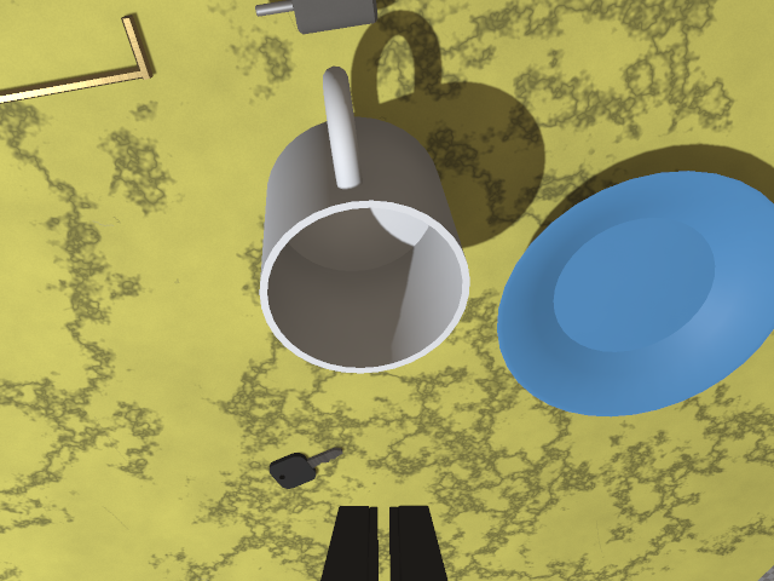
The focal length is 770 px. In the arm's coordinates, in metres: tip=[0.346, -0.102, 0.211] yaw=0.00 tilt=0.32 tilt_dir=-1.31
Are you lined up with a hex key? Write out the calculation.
Hex key: at (91, 80)
Where the gripper would land: (340, 136)
Error right in the image ≈ -0.101 m
Error up in the image ≈ 0.001 m
Image right, in the arm's axes = (cos(yaw), sin(yaw)) = (cos(0.00), sin(0.00)) = (1.000, 0.000)
Image up, in the arm's axes = (-sin(yaw), cos(yaw)) = (0.000, 1.000)
Move = error right · image right + error up · image up = -0.101 · (1.000, 0.000) + 0.001 · (0.000, 1.000) = (-0.101, 0.001) m
Goal = tip + move = (0.346, -0.102) + (-0.101, 0.001) = (0.245, -0.101) m
Distance to move = √((-0.101)² + 0.001²) = 0.101 m
Lined up (within 0.02 m)? 0.101 ≥ 0.02, so no
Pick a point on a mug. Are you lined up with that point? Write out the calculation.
Mug: at (359, 258)
Where the gripper would land: (340, 136)
Error right in the image ≈ 0.008 m
Error up in the image ≈ -0.094 m
Image right, in the arm's axes = (cos(yaw), sin(yaw)) = (cos(0.00), sin(0.00)) = (1.000, 0.000)
Image up, in the arm's axes = (-sin(yaw), cos(yaw)) = (0.000, 1.000)
Move = error right · image right + error up · image up = 0.008 · (1.000, 0.000) + (-0.094) · (0.000, 1.000) = (0.008, -0.094) m
Goal = tip + move = (0.346, -0.102) + (0.008, -0.094) = (0.354, -0.196) m
Distance to move = √(0.008² + (-0.094)²) = 0.094 m
Lined up (within 0.02 m)? 0.094 ≥ 0.02, so no
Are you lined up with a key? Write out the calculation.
Key: at (299, 467)
Where the gripper would land: (340, 136)
Error right in the image ≈ -0.032 m
Error up in the image ≈ -0.242 m
Image right, in the arm's axes = (cos(yaw), sin(yaw)) = (cos(0.00), sin(0.00)) = (1.000, 0.000)
Image up, in the arm's axes = (-sin(yaw), cos(yaw)) = (0.000, 1.000)
Move = error right · image right + error up · image up = -0.032 · (1.000, 0.000) + (-0.242) · (0.000, 1.000) = (-0.032, -0.242) m
Goal = tip + move = (0.346, -0.102) + (-0.032, -0.242) = (0.314, -0.344) m
Distance to move = √((-0.032)² + (-0.242)²) = 0.244 m
Lined up (within 0.02 m)? 0.244 ≥ 0.02, so no
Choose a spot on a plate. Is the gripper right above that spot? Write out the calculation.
Plate: at (641, 294)
Where the gripper would land: (340, 136)
Error right in the image ≈ 0.159 m
Error up in the image ≈ -0.127 m
Image right, in the arm's axes = (cos(yaw), sin(yaw)) = (cos(0.00), sin(0.00)) = (1.000, 0.000)
Image up, in the arm's axes = (-sin(yaw), cos(yaw)) = (0.000, 1.000)
Move = error right · image right + error up · image up = 0.159 · (1.000, 0.000) + (-0.127) · (0.000, 1.000) = (0.159, -0.127) m
Goal = tip + move = (0.346, -0.102) + (0.159, -0.127) = (0.505, -0.229) m
Distance to move = √(0.159² + (-0.127)²) = 0.203 m
Lined up (within 0.02 m)? 0.203 ≥ 0.02, so no
